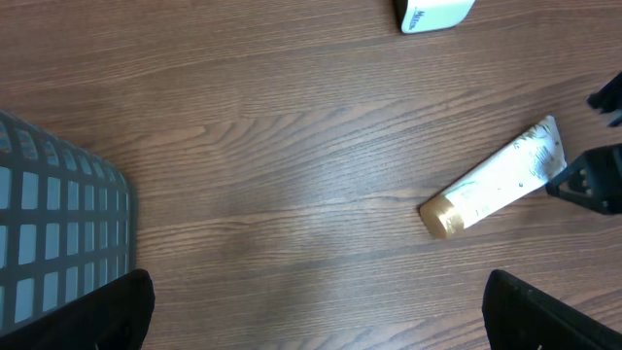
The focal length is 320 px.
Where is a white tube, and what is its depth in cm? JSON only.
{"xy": [528, 161], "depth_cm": 38.7}
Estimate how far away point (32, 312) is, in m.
0.21
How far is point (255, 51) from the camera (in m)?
0.43
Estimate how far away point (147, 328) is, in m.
0.10
